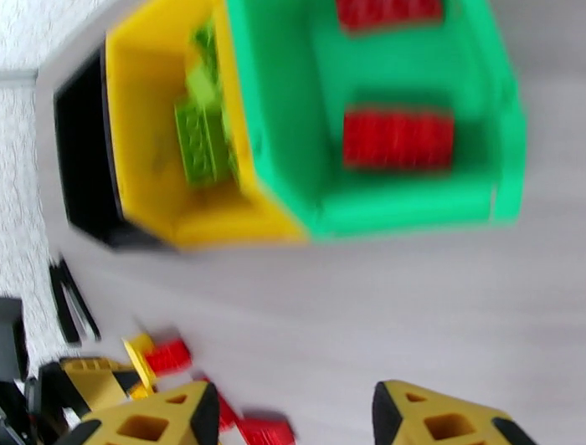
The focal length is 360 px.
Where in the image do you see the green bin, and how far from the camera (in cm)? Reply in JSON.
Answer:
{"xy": [404, 208], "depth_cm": 17.0}

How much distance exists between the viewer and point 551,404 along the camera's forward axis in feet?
0.575

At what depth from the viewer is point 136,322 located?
406mm

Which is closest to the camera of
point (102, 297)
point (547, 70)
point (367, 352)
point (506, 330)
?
point (547, 70)

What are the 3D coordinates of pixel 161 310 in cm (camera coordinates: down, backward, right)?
(9.8, -36.7, -14.8)

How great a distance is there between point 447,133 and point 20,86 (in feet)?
2.460

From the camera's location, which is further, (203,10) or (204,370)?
(204,370)

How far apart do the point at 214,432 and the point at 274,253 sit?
190mm

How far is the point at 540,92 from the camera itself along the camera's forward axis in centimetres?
15.3

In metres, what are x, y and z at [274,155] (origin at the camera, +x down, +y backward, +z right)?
(-0.031, -0.161, -0.009)

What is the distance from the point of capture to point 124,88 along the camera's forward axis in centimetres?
22.3

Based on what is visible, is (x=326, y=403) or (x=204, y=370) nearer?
(x=326, y=403)

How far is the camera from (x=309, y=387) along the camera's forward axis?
0.283m

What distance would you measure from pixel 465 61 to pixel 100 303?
1.715 ft

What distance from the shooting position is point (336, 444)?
28.3cm

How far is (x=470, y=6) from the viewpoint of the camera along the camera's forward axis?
0.102 metres

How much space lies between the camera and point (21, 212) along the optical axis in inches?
21.26

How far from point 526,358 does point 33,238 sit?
2.601ft
